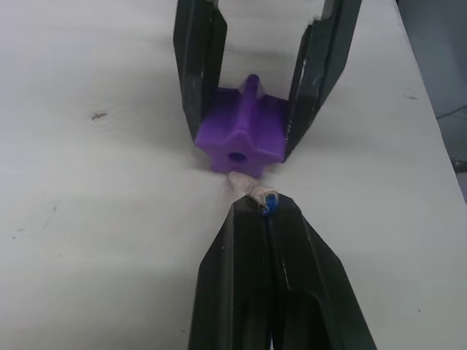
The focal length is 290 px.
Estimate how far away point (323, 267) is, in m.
0.063
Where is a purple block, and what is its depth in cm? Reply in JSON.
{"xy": [242, 134], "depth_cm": 9.8}
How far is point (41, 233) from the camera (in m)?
0.108
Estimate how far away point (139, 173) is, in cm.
12.1
